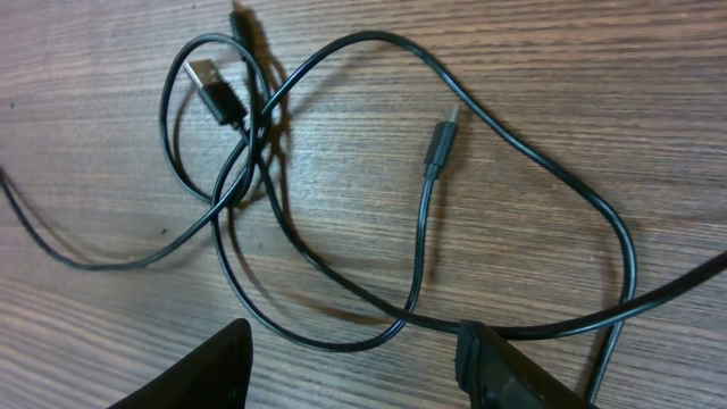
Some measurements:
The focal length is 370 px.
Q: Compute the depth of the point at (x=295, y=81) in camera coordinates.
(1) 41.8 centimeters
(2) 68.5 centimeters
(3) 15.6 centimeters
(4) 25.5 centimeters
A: (3)
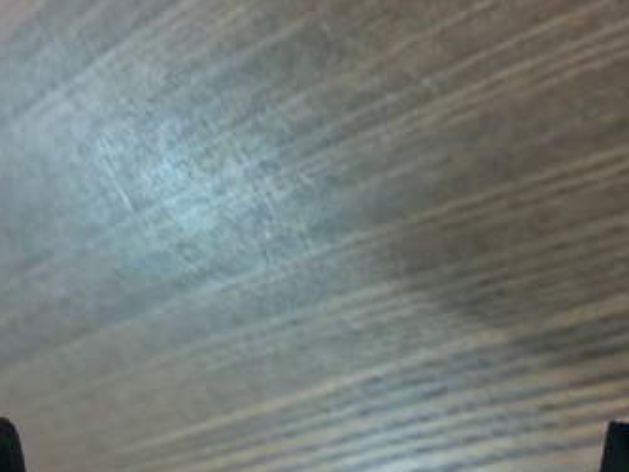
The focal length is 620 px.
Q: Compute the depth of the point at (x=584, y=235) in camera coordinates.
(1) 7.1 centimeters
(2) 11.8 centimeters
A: (2)
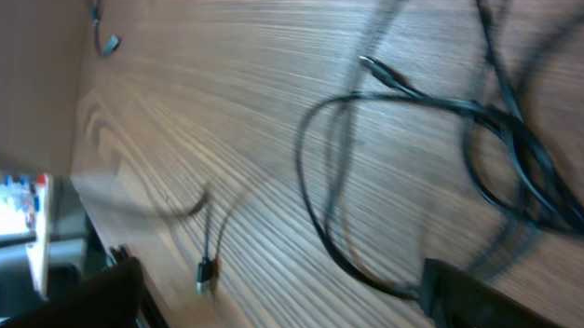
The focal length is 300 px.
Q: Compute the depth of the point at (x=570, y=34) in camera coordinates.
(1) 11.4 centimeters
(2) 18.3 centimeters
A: (1)
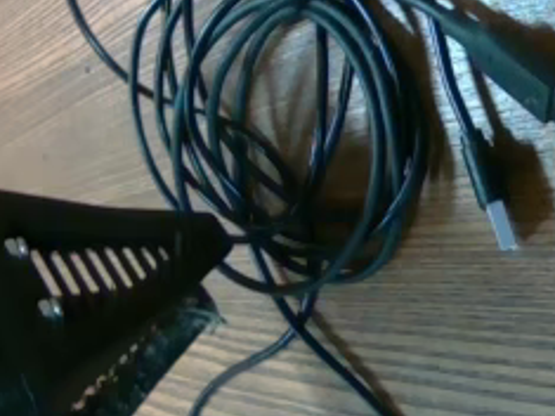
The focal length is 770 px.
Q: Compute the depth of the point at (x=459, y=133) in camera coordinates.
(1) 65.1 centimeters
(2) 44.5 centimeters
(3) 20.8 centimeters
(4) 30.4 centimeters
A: (3)
